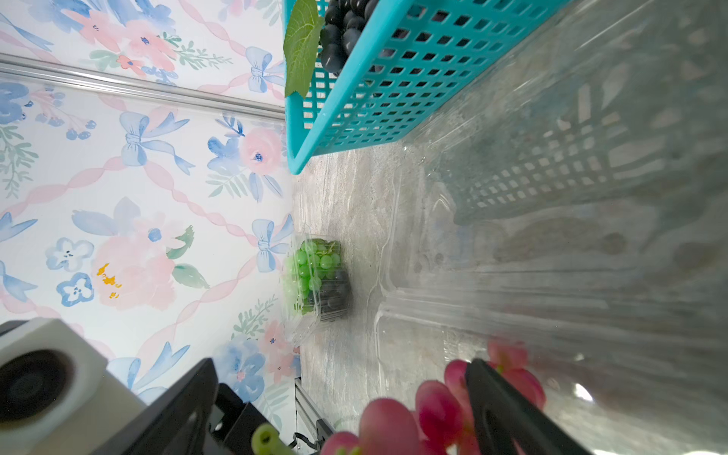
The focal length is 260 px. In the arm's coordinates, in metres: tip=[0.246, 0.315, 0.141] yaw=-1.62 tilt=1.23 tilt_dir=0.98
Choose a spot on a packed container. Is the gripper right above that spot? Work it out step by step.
Packed container: at (315, 275)
Going straight down, the gripper lands at: (567, 329)
Offset right in the picture ≈ -0.297 m
Offset up in the picture ≈ -0.006 m, after correcting for the viewing angle (in raw pixels, the point is above the landing spot)
Picture right, in the arm's axes = (cos(yaw), sin(yaw)) = (cos(-1.62), sin(-1.62)) = (-0.049, -0.999)
Picture up, in the arm's axes = (-sin(yaw), cos(yaw)) = (0.999, -0.049)
Move = offset right × picture right + offset up × picture up = -0.297 × (-0.049, -0.999) + (-0.006) × (0.999, -0.049) = (0.009, 0.297) m
Goal = tip + move = (0.246, 0.315) + (0.009, 0.297) = (0.255, 0.612) m
Distance to move = √(0.009² + 0.297²) = 0.297 m
Lined up (within 0.02 m)? 0.297 ≥ 0.02, so no
